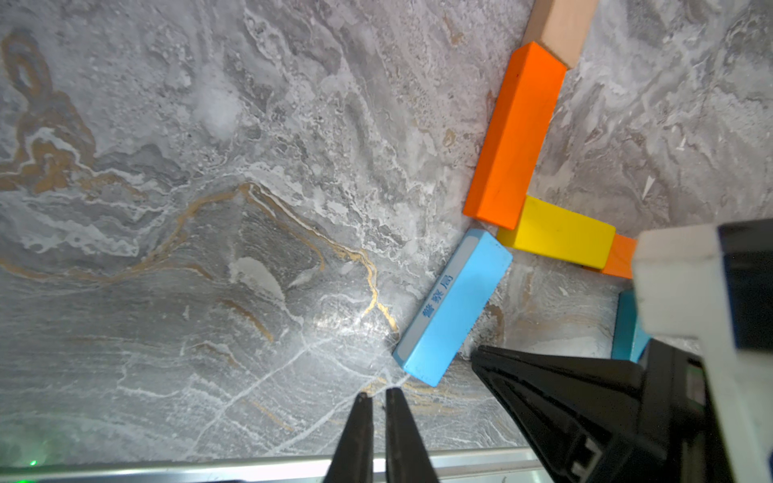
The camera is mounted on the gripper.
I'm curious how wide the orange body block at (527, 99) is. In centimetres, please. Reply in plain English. The width of the orange body block at (527, 99) is 3.1 centimeters.
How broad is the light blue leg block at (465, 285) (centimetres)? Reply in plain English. The physical width of the light blue leg block at (465, 285) comes out to 3.1 centimeters.
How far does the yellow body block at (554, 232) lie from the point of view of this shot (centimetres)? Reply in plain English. The distance from the camera to the yellow body block at (554, 232) comes out to 16.8 centimeters.
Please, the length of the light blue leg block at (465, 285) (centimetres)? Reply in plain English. Lengthwise, the light blue leg block at (465, 285) comes in at around 8.5 centimeters.
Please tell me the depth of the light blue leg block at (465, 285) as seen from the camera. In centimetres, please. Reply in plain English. Seen from the camera, the light blue leg block at (465, 285) lies at a depth of 15.3 centimeters.
